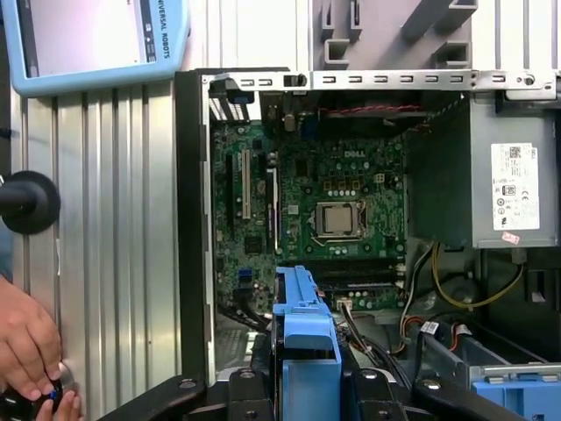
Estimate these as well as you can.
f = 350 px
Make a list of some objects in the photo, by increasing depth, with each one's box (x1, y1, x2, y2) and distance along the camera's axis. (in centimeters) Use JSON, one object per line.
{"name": "blue teach pendant", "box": [0, 0, 190, 97], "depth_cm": 42.8}
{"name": "black round knob", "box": [0, 171, 60, 235], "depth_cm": 43.5}
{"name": "green computer motherboard", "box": [212, 122, 406, 312], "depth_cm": 44.3}

